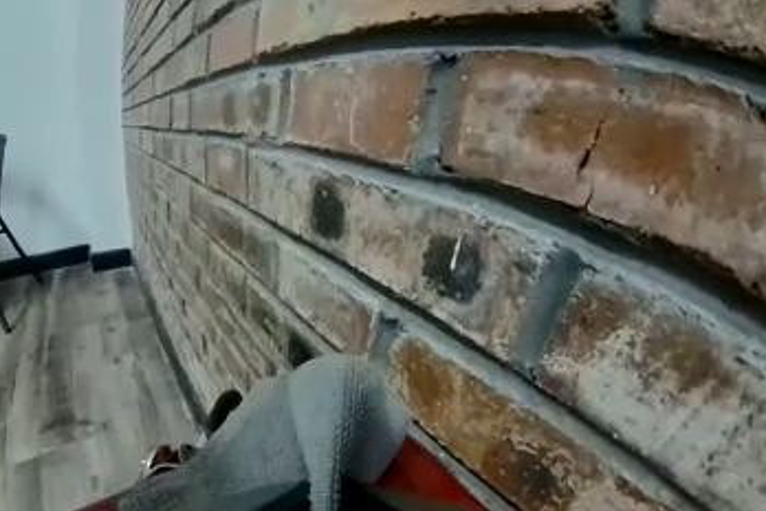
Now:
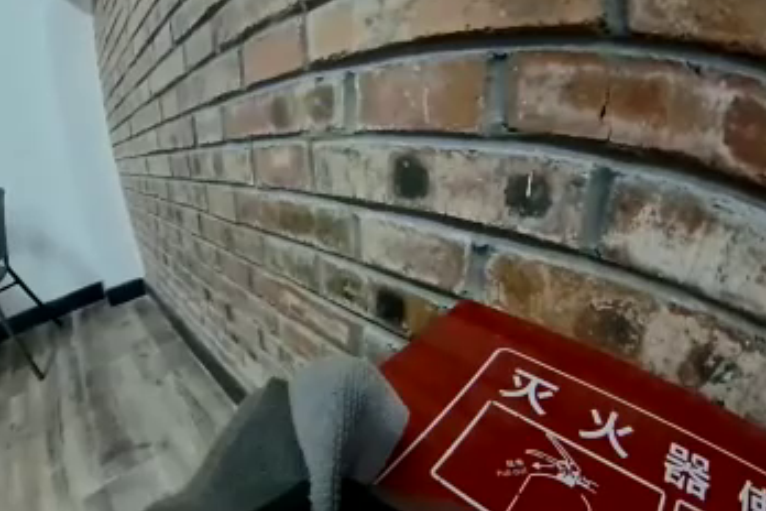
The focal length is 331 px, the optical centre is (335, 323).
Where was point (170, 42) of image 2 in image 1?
[167, 17]
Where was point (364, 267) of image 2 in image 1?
[281, 304]
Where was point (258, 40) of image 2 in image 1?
[223, 24]
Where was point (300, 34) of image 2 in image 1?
[254, 20]
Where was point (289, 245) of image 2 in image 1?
[225, 257]
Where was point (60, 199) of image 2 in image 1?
[62, 155]
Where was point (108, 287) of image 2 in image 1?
[94, 251]
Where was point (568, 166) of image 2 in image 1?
[515, 238]
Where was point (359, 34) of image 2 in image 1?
[301, 23]
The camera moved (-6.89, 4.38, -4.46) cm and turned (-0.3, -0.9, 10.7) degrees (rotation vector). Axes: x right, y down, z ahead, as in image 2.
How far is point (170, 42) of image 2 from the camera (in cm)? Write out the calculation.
Match in image 1: (167, 17)
Lens distortion: too large to triangulate
Depth by eye ≈ 43.5 cm
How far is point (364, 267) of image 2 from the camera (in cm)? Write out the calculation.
Match in image 1: (281, 304)
Lens distortion: small
With the camera's turn undone = (281, 304) rotated by (0.3, 0.9, -10.7) degrees = (284, 312)
Shift in x = 284 - 364 = -80 px
Pixels from centre = 284 - 335 = -51 px
Depth = (focal length · move right - pixels from centre · move ahead) / shift = (331 · (-6.89) - (-51) · (-4.46)) / (-80) = (-2280.59 - 227.46) / (-80) = -2508.05 / (-80) = 31.4 cm
